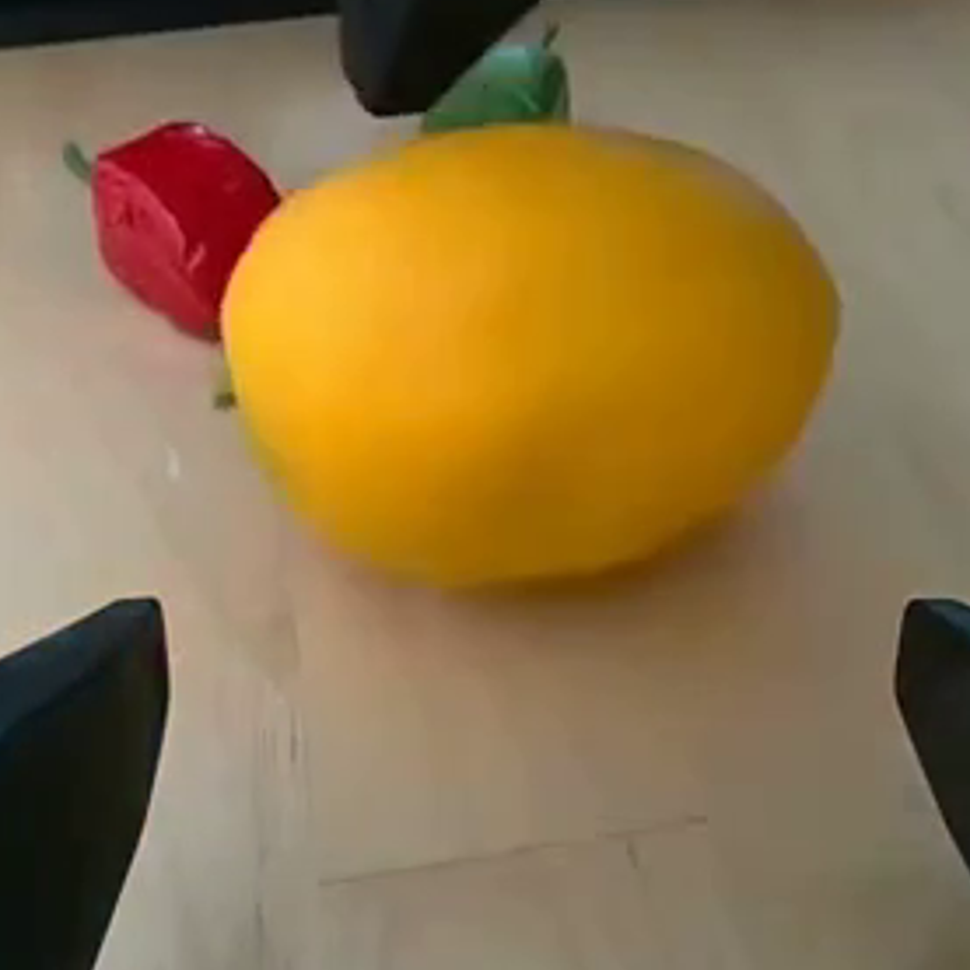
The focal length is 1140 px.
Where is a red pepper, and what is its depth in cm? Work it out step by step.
Location: (183, 187)
Edge pixels: (122, 283), (195, 124)
Span in the image = sqrt((195 - 122)**2 + (283 - 124)**2) = 175 px
Real span ~ 2.7 cm
Depth = focal length * real span / span in the image = 1140 * 2.7 / 175 = 17.6 cm
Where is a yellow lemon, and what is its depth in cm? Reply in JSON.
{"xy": [534, 306], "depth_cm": 11.3}
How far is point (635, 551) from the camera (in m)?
0.133
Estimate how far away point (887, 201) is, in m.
0.193
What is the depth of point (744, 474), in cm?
12.9
